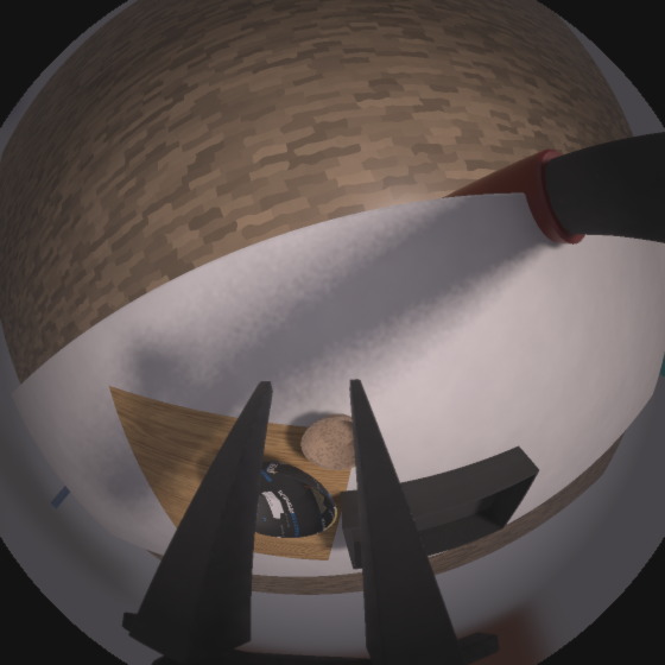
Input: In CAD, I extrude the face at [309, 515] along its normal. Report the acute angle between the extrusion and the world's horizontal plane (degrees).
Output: 39
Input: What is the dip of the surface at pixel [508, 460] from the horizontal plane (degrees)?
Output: 90
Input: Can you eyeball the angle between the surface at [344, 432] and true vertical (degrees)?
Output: 90
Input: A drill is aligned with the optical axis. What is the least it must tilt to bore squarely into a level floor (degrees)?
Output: 16
